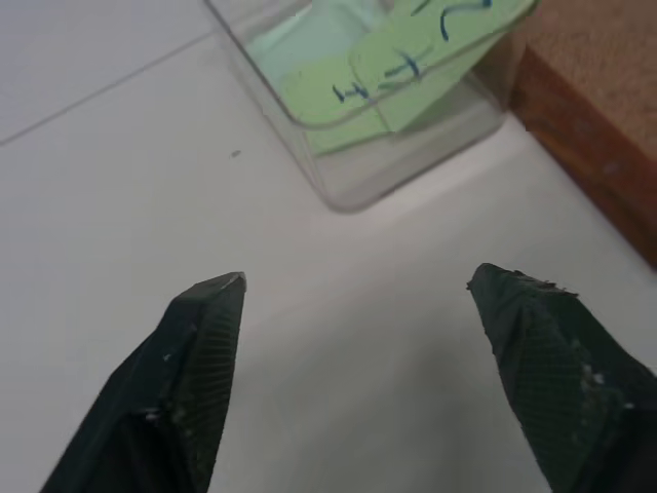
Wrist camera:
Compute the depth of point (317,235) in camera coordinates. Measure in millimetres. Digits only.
183
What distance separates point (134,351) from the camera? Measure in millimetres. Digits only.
67
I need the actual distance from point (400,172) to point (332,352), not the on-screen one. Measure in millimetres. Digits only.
89
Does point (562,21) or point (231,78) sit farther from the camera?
point (231,78)
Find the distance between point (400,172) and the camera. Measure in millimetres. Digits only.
186
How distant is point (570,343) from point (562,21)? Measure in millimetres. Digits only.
197
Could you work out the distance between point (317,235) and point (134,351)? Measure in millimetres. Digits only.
121
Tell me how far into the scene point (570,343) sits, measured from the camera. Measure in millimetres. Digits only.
64
